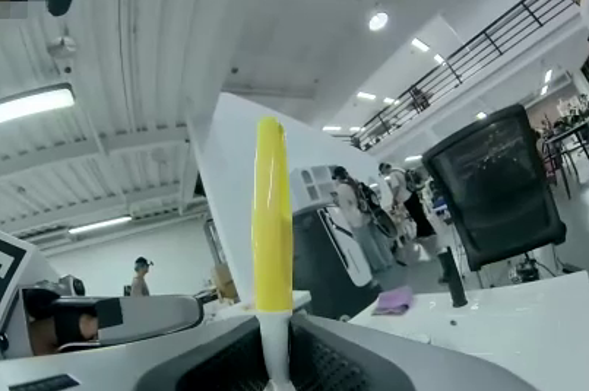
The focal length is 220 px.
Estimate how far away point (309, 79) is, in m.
5.876
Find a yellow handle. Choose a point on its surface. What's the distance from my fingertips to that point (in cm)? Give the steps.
Where the fingertips would meet: at (271, 308), depth ≈ 10.7 cm
Yellow handle: at (271, 228), depth ≈ 8.7 cm
Forward = object depth - fingertip depth = 8.7 - 10.7 = -2.0 cm
Right of the fingertips ≈ 0.1 cm
Down from the fingertips ≈ -4.4 cm
Distance = √(forward² + right² + down²) = √((-2.0)² + 0.1² + (-4.4)²) = 4.8 cm
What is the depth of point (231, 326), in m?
0.086
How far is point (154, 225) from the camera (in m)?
4.195
